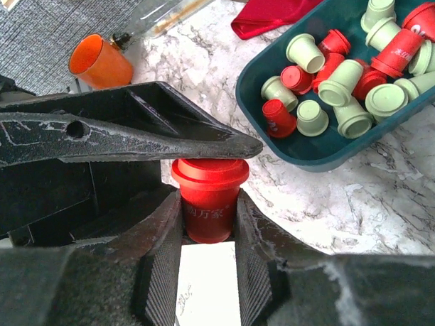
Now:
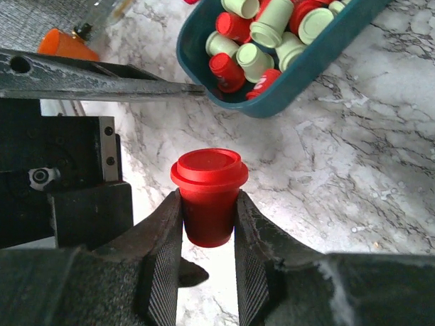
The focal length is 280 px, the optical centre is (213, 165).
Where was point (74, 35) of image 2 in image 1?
[111, 42]
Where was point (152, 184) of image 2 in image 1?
hidden
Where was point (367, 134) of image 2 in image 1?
[419, 210]
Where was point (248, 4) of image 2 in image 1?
[315, 61]
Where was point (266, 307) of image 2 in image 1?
on the gripper
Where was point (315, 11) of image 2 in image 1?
[386, 85]
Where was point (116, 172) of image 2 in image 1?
moved
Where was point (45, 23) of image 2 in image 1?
[83, 25]
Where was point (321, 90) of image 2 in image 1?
[375, 156]
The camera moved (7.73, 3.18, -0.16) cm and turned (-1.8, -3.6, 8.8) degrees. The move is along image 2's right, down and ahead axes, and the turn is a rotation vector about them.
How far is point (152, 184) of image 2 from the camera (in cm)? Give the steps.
Match in image 1: hidden, so can't triangulate
Depth ≈ 40.2 cm
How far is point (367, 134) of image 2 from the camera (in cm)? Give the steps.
Match in image 1: (419, 210)
Lens distortion: small
With the camera's turn undone = (419, 210) rotated by (1.8, 3.6, -8.8) degrees = (451, 168)
Shift in x = 451 − 367 = 84 px
Pixels from centre = 451 − 213 = 238 px
Depth = (focal length × move right − pixels from centre × move ahead) / shift = (280 × 7.73 − 238 × (-0.16)) / 84 = (2164.4 − (-38.08)) / 84 = 2202.48 / 84 = 26.2 cm
